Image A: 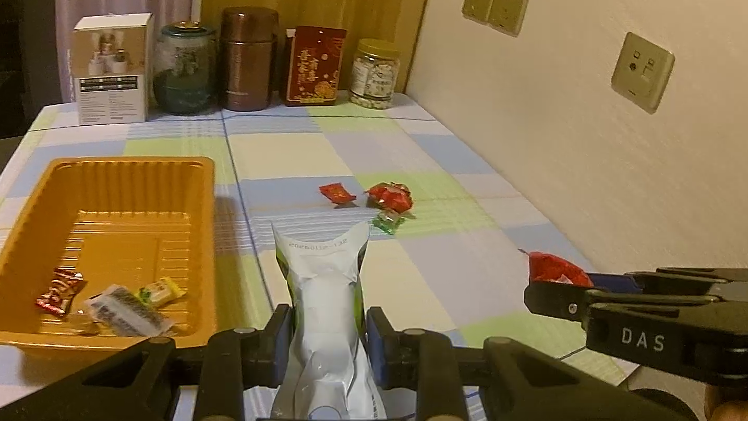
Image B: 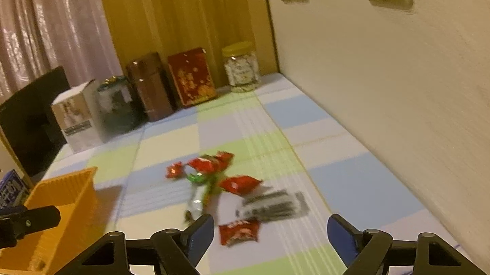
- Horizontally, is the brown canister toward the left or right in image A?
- left
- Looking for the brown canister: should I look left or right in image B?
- left
